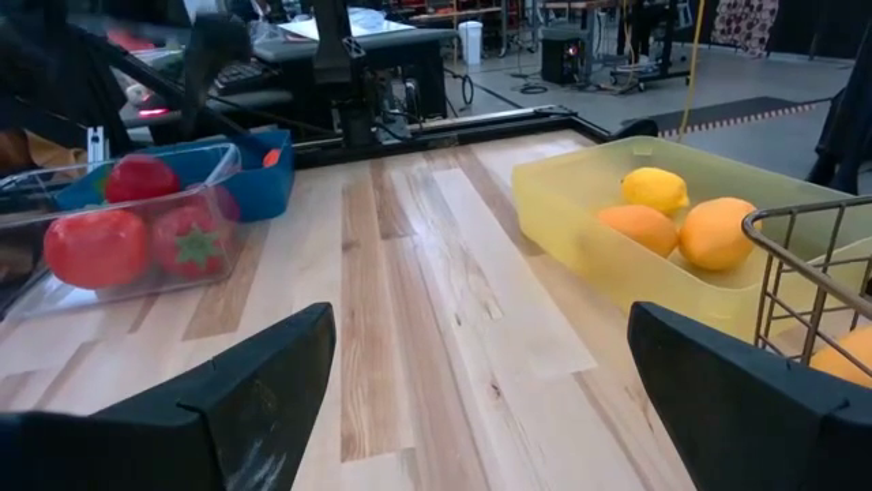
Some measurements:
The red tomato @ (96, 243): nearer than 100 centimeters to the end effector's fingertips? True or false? true
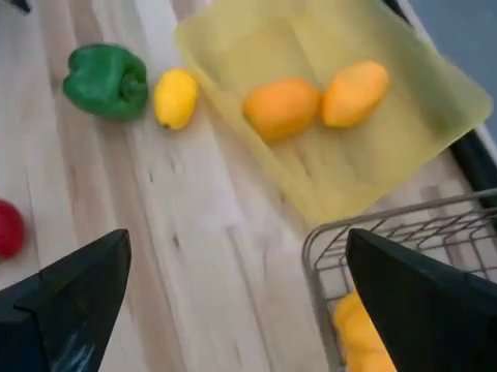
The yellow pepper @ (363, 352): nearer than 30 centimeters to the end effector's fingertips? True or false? true
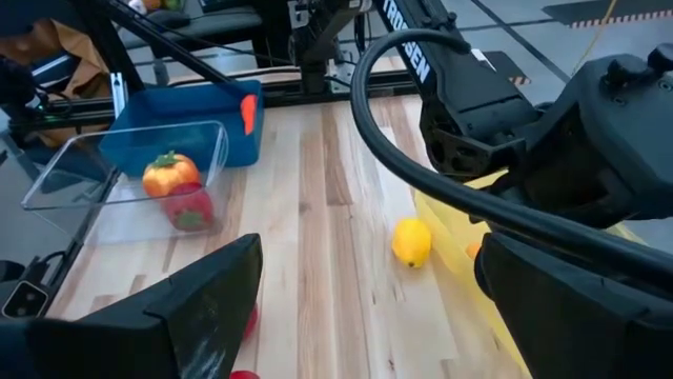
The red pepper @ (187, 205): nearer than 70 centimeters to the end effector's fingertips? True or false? true
